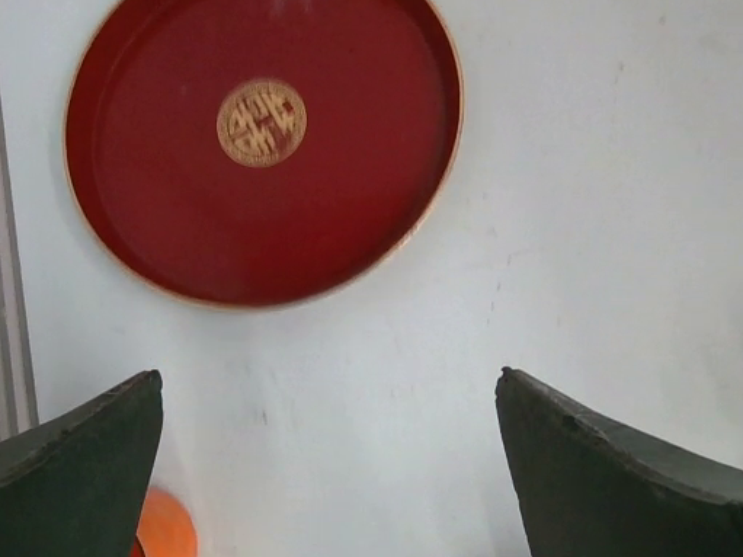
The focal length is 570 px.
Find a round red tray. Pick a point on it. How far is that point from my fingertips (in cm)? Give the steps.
Where the fingertips would meet: at (329, 385), depth ≈ 14.9 cm
Round red tray: at (265, 109), depth ≈ 44.0 cm
Forward = object depth − fingertip depth = 44.0 − 14.9 = 29.1 cm
Right of the fingertips ≈ -5.3 cm
Down from the fingertips ≈ -17.9 cm
Straight-line distance = √(forward² + right² + down²) = √(29.1² + (-5.3)² + (-17.9)²) = 34.6 cm
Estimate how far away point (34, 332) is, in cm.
44.1
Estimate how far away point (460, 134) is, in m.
0.397
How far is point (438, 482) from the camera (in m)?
0.386
